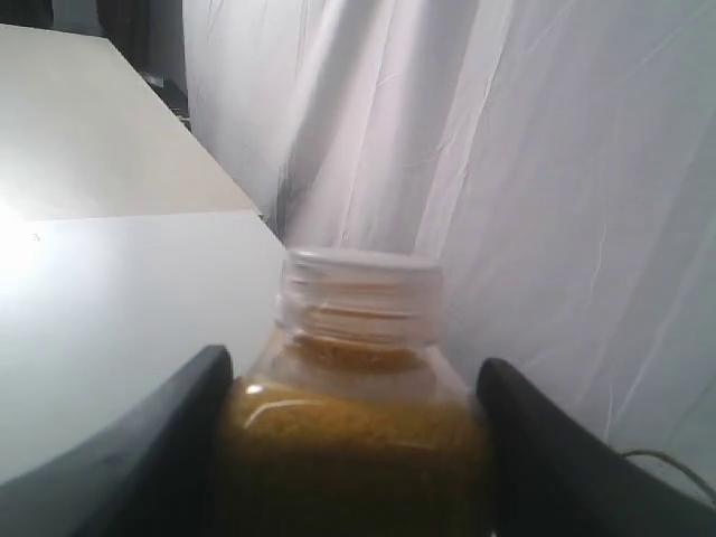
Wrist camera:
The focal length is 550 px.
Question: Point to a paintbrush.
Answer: no paintbrush visible

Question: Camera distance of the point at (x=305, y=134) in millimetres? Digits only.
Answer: 1155

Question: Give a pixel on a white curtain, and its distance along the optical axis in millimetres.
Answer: (x=559, y=168), 644 mm

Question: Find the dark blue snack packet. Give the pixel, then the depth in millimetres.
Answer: no dark blue snack packet in this image

